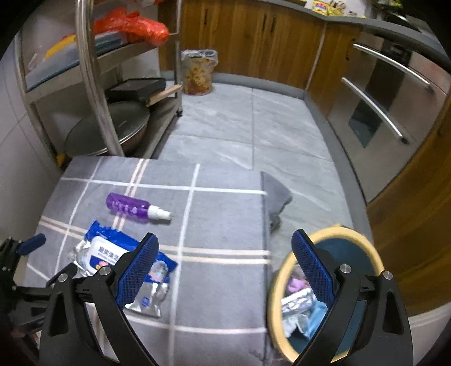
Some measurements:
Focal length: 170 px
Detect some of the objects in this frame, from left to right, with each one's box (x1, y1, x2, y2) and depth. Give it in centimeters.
blue wet wipes package: [70, 221, 177, 283], 20.5 cm
trash bin: [182, 50, 218, 96], 86.7 cm
trash bin: [267, 226, 384, 362], 26.7 cm

